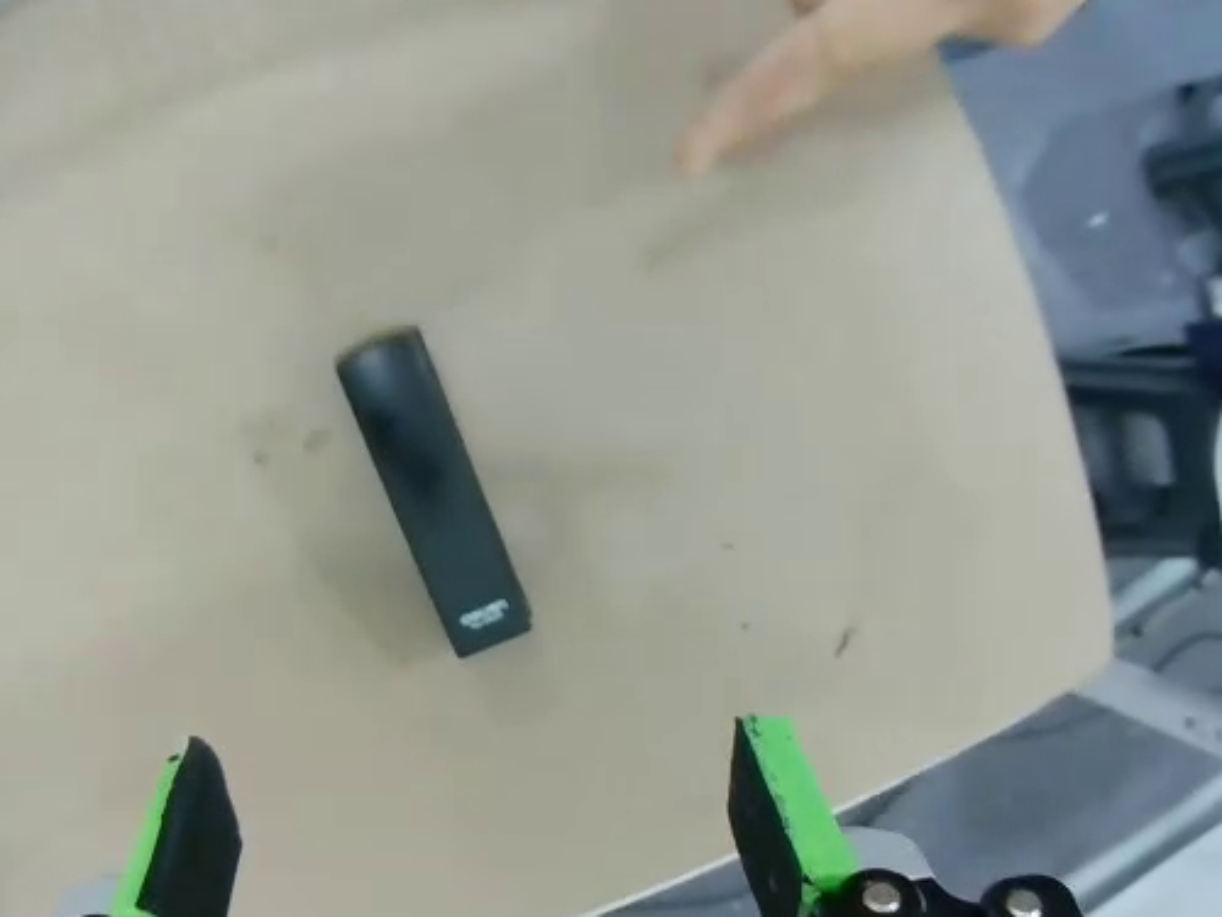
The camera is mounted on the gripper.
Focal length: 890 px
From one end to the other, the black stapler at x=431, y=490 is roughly 10.9 cm.
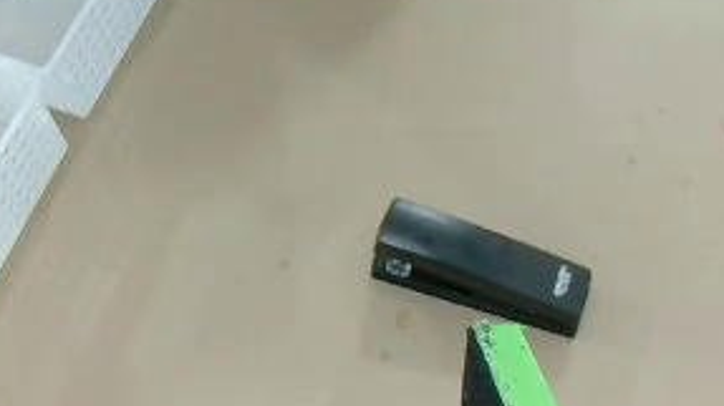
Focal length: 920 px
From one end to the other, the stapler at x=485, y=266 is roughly 11.3 cm.
